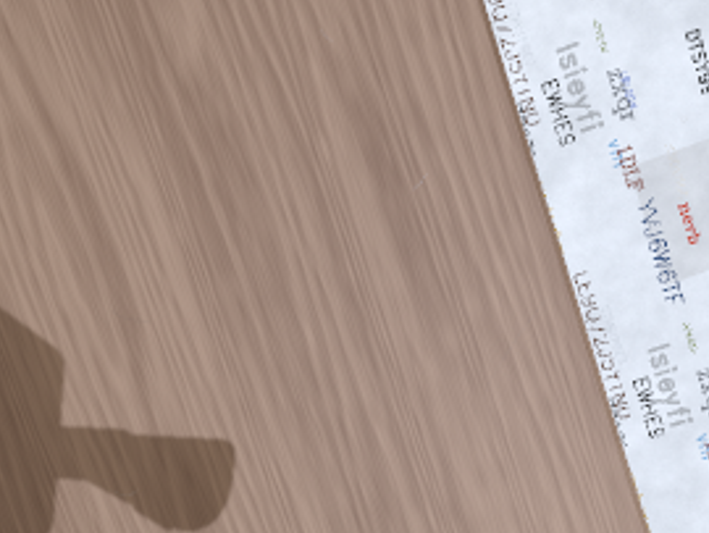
**Depth ordering question: pixel (623, 14) in front of pixel (558, 258) relative to the camera? (yes/no)**
No.

**How far back from the lens is pixel (431, 132)? Answer in m. Roughly is fine. Number only.**
0.25

**Are the camera and pixel (405, 523) separated by more than 0.34 m? (yes/no)**
No.

**How far is pixel (558, 258) to pixel (623, 14)? Answer in m. Roughly is fine. Number only.**
1.00

**Estimate depth: pixel (408, 59). Answer in m. Roughly is fine. Number only.**
0.25

